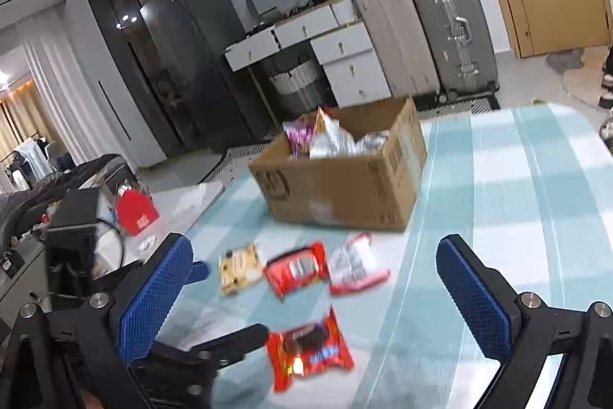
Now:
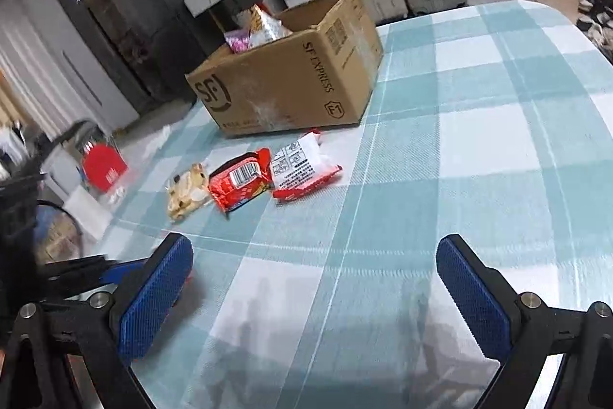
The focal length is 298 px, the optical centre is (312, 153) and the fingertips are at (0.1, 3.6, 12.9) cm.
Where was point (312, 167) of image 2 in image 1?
[365, 270]
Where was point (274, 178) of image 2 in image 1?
[331, 275]
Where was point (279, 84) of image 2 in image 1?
[338, 189]
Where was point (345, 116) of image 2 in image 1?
[393, 224]
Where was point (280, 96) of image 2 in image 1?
[337, 199]
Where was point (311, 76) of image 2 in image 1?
[370, 190]
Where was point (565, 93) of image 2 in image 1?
[580, 211]
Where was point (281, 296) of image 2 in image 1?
[332, 375]
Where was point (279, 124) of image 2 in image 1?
[331, 221]
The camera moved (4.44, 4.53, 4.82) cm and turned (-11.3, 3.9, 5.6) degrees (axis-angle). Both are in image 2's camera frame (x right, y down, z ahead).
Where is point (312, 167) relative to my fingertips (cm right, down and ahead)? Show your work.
Same point in image 1: (365, 270)
Lens distortion: too large to triangulate
Depth ≈ 26.7 cm
Right of the camera = (x − centre x) × depth / focal length = (312 − 312) × 26.7 / 298 = 0.0 cm
Down from the camera = (y − centre y) × depth / focal length = (167 − 153) × 26.7 / 298 = 1.3 cm
From the fingertips = (right, down, depth) − fingertips = (0.0, 1.3, 26.7) − (0.1, 3.6, 12.9) = (-0.1, -2.3, 13.8) cm
Between the fingers? no
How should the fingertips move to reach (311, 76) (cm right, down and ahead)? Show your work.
Same point in image 1: (370, 190)
Lens distortion: small
Without the rotation = (370, 190) rotated by (11.3, -3.9, -5.6) degrees = (349, 126)
Shift in y = 126 − 76 = 50 px
Pixels from centre = 126 − 153 = -27 px
Depth = (focal length × move down − pixels from centre × move ahead) / shift = (298 × 4.53 − (-27) × 4.82) / 50 = (1349.94 − (-130.14)) / 50 = 1480.08 / 50 = 29.6 cm
Right of the camera ≈ -0.2 cm
Down from the camera ≈ -7.8 cm
From the fingertips = (right, down, depth) − fingertips = (-0.2, -7.8, 29.6) − (0.1, 3.6, 12.9) = (-0.3, -11.4, 16.7) cm
Between the fingers? no
